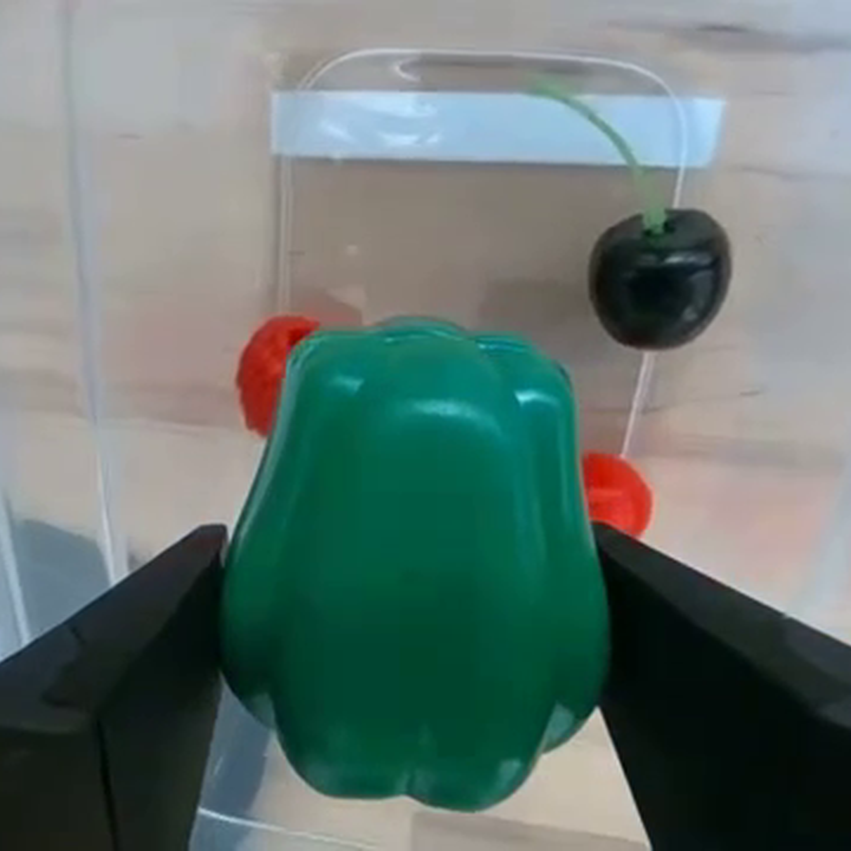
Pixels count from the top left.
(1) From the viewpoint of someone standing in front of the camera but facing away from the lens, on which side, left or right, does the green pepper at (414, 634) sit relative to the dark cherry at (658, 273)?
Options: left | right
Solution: left
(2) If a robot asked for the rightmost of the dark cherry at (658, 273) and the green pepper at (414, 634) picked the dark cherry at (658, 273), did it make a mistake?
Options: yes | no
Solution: no
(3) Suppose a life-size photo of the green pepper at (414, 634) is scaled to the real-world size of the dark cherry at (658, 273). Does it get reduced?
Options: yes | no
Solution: yes
